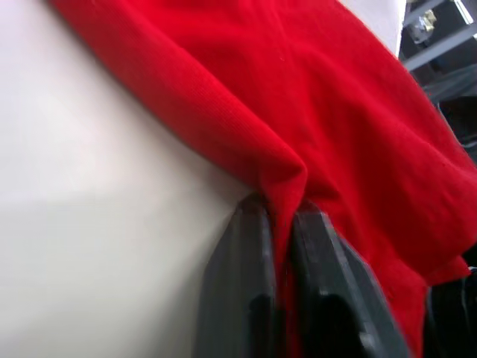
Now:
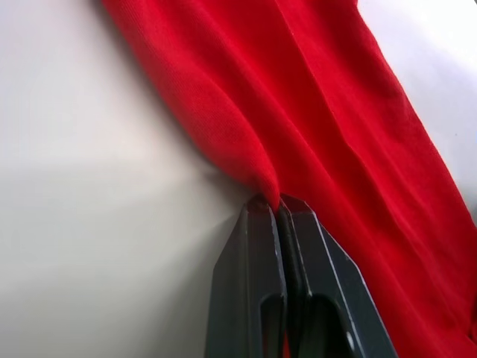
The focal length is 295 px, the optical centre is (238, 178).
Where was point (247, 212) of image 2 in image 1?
on the gripper
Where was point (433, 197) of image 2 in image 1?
out of view
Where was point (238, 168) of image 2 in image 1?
moved
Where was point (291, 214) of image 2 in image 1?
on the gripper
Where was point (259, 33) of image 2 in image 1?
out of view
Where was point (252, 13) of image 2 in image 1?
out of view
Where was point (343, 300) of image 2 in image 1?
on the gripper
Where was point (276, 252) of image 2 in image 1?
on the gripper
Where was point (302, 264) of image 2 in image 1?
on the gripper
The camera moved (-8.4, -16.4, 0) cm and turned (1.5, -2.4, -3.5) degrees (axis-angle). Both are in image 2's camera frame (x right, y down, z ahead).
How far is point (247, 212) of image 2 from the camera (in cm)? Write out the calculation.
Match in image 1: it moves with the camera, so can't triangulate
Estimated depth ≈ 7.4 cm
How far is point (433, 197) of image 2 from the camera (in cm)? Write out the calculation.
Match in image 1: out of view, so can't triangulate
Estimated depth ≈ 14.0 cm
